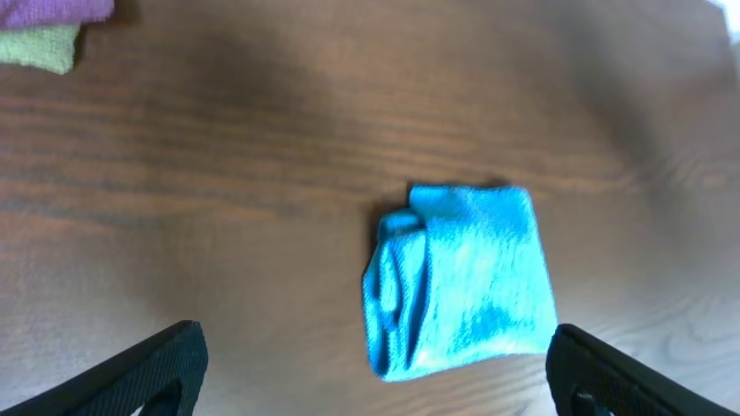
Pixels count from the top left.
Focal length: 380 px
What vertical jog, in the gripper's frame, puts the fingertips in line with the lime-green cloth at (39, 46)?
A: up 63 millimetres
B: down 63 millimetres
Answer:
A
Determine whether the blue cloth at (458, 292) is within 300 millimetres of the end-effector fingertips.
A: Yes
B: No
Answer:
A
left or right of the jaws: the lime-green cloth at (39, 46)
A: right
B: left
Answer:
B
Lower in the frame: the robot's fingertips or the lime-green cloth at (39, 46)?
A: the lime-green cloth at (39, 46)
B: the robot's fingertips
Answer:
B
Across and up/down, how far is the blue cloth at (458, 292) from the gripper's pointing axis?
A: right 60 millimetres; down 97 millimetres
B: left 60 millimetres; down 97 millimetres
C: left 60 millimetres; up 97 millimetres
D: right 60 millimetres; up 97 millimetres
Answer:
A
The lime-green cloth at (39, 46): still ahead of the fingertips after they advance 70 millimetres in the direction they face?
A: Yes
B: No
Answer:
A
